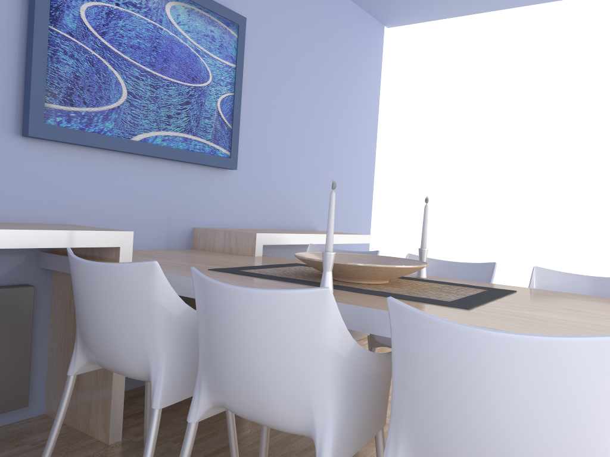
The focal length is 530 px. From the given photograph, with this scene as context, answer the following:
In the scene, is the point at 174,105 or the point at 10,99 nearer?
the point at 10,99

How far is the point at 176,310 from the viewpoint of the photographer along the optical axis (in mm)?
1552

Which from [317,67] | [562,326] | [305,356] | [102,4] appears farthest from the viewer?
[317,67]

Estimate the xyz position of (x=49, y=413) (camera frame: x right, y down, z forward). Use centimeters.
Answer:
(-112, 81, 231)

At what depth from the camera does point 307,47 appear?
3.79 metres

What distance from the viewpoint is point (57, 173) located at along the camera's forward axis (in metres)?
2.30

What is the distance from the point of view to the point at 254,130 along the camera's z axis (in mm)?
3368

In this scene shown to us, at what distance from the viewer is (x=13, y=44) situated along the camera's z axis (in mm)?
2113

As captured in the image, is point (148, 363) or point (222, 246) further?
point (222, 246)

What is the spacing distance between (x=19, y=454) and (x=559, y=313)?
192 centimetres

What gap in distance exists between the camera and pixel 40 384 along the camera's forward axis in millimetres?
2301

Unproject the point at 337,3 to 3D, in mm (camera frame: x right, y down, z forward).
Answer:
(250, -1739, 4075)

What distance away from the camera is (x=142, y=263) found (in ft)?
4.89

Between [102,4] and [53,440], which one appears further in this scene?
[102,4]

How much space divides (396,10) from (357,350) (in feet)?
12.5

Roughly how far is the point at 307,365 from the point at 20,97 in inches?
67.9

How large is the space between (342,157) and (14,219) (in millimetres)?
2654

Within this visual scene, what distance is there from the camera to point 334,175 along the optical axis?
4210 mm

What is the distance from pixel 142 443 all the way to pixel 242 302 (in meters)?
1.21

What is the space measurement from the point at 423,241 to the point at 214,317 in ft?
3.85

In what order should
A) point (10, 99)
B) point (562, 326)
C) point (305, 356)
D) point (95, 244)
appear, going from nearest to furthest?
point (305, 356), point (562, 326), point (95, 244), point (10, 99)

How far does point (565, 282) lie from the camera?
2.27m

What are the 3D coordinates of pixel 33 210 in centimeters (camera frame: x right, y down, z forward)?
(-115, -7, 223)
